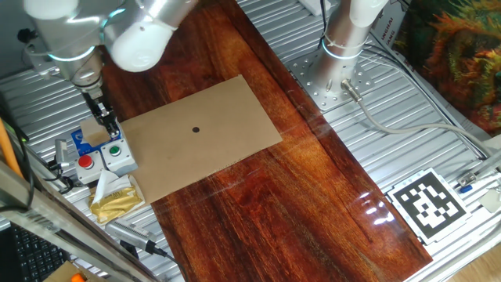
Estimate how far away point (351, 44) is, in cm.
102.9
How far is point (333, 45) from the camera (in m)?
1.053
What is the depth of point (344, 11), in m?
0.949
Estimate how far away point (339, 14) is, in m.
0.972
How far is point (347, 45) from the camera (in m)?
1.034
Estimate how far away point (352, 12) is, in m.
0.919
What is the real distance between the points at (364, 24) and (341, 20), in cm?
6.1
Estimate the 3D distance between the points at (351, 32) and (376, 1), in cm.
10.9
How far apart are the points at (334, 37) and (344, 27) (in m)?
0.052
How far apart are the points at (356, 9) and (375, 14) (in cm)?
7.9
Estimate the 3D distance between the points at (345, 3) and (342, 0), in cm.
1.5
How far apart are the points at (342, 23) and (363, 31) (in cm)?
6.9
